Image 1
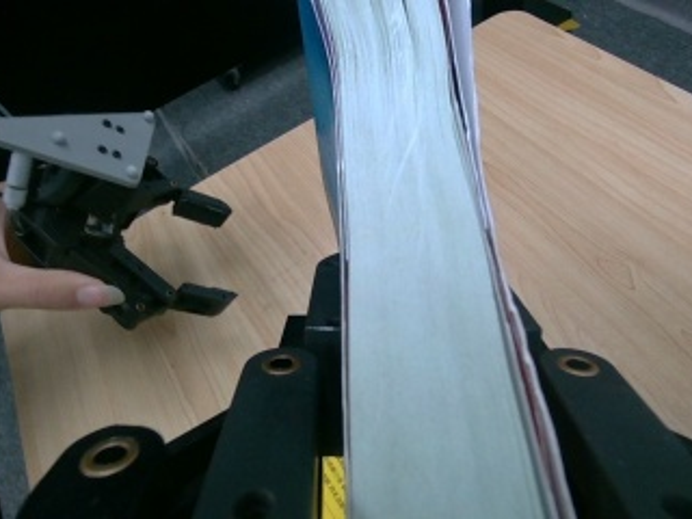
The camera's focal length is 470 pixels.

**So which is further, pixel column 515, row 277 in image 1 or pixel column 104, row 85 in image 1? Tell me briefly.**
Pixel column 104, row 85 in image 1, by depth.

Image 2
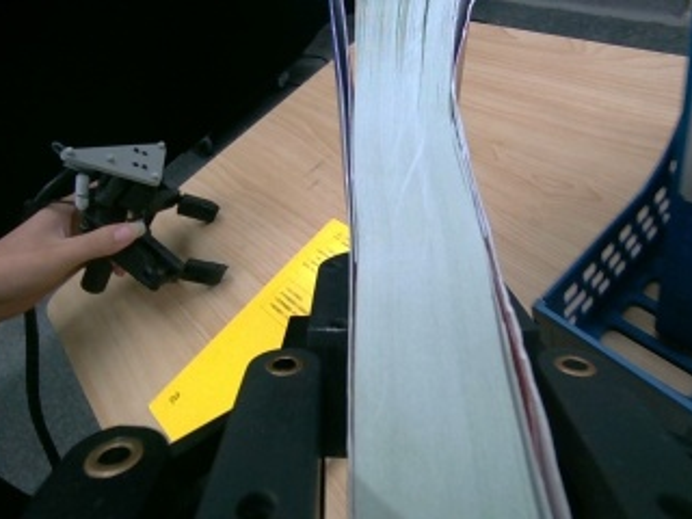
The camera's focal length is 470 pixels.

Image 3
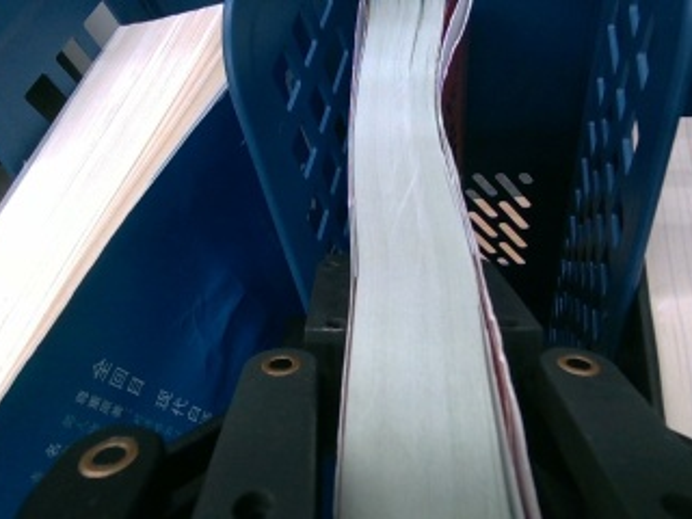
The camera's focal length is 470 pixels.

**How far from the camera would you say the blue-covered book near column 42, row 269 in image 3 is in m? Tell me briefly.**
Roughly 0.1 meters from the viewpoint.

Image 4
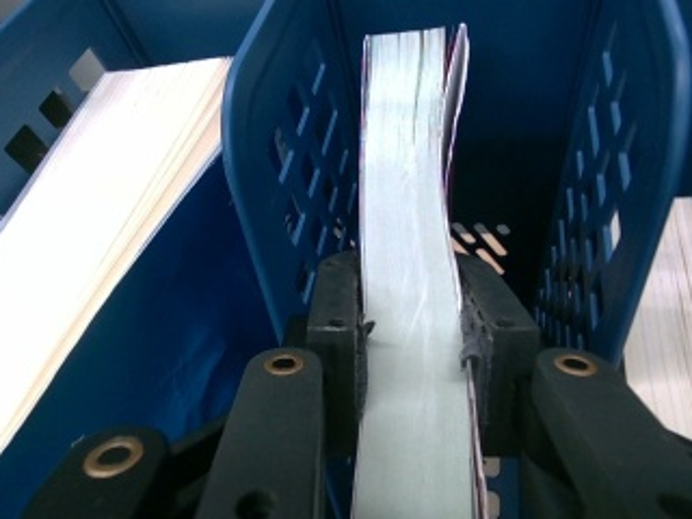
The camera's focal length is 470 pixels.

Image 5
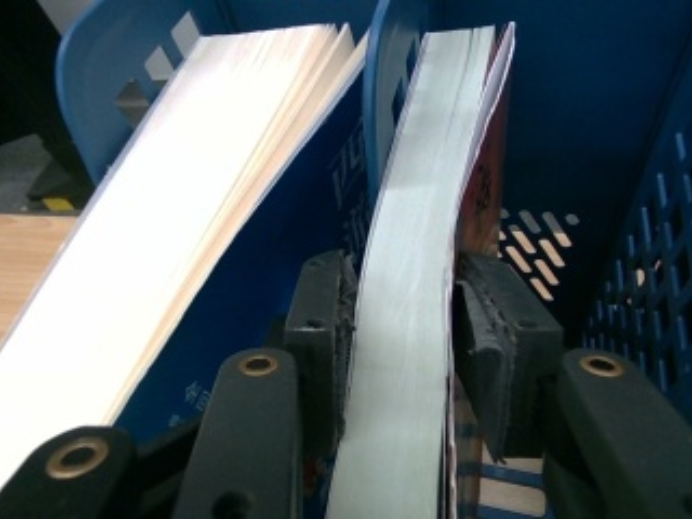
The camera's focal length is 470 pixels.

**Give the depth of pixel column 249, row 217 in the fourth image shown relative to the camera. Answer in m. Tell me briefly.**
Approximately 0.1 meters.

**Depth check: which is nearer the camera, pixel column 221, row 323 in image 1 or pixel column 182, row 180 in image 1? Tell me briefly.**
Pixel column 221, row 323 in image 1 is closer to the camera.

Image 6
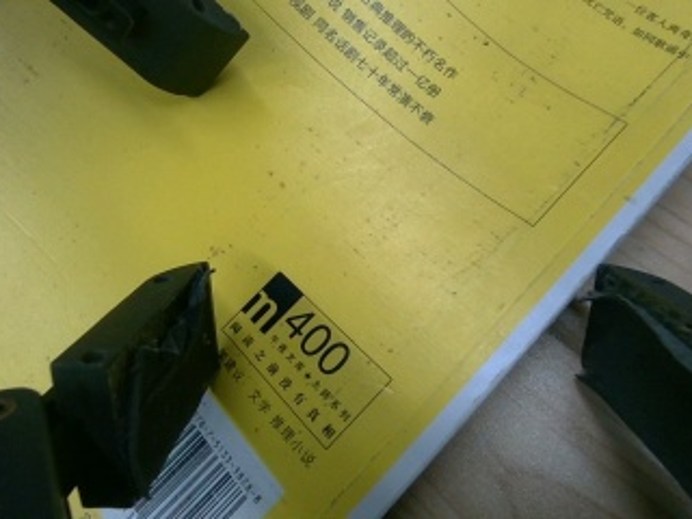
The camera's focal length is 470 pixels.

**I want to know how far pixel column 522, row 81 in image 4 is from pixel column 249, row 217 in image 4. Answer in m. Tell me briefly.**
My estimate is 0.1 meters.

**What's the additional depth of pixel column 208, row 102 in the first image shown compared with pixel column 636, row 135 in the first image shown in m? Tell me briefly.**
That's about 1.2 meters.

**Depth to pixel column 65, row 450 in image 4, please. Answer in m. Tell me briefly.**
Close to 0.1 meters.

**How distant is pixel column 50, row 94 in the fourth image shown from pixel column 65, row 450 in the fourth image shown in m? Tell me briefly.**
Looks like 0.1 meters.

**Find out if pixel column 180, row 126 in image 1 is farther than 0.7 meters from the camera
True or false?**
true

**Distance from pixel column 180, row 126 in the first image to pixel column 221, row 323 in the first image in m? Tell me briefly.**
Approximately 1.3 meters.

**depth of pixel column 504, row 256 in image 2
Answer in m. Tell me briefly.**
It's 0.4 meters away.

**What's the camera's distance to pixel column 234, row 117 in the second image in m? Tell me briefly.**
1.7 meters from the camera.

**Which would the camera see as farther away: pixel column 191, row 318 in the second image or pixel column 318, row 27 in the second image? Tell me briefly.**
Pixel column 318, row 27 in the second image, it's more distant.

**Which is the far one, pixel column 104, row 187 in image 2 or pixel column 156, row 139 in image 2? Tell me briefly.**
pixel column 156, row 139 in image 2

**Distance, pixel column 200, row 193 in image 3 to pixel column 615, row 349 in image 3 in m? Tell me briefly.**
roughly 0.1 meters

